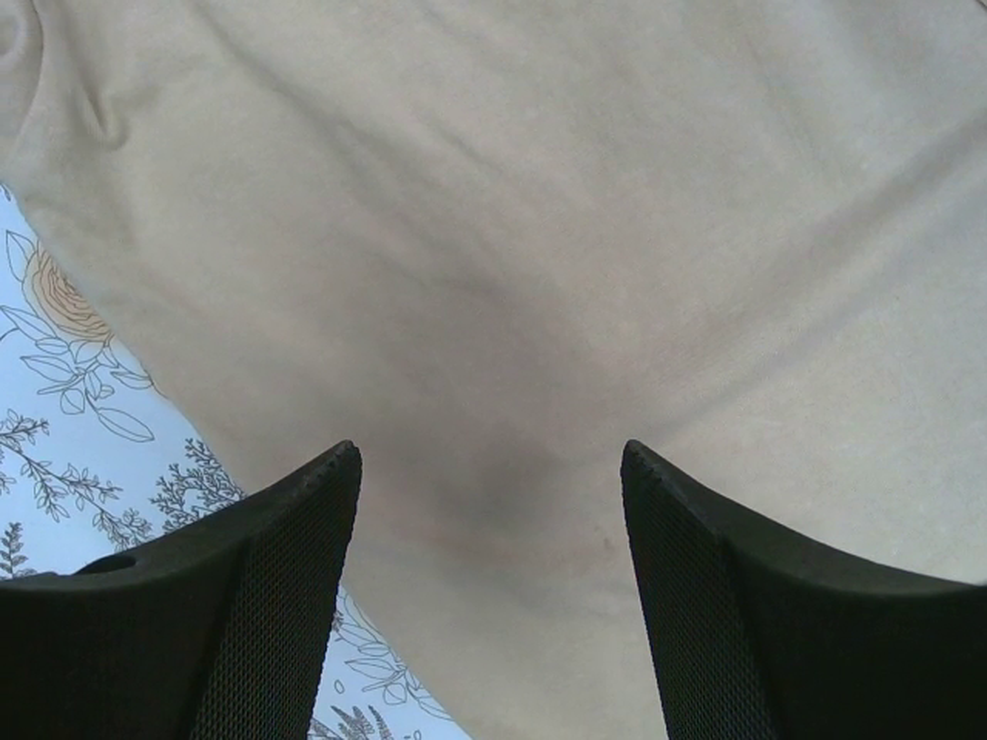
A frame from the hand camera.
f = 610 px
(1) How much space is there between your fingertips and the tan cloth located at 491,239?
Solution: approximately 2.8 in
